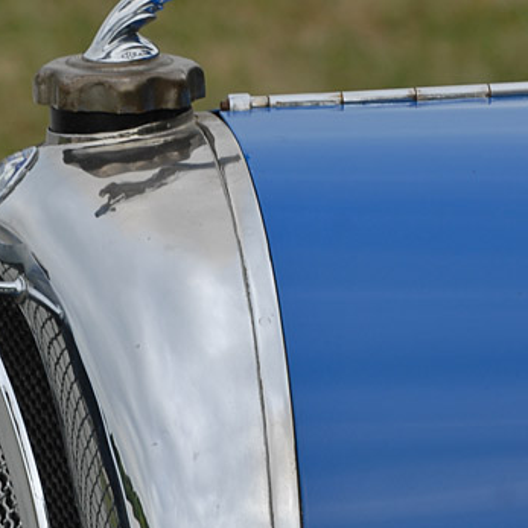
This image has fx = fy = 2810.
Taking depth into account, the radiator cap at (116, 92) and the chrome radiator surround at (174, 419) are 0.185 meters apart.
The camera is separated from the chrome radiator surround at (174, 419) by 1.102 meters.
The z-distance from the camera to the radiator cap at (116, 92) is 1.222 meters.
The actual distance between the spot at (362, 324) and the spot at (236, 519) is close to 0.101 meters.
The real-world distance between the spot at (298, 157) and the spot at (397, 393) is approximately 0.160 meters.
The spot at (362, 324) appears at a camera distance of 1.124 meters.
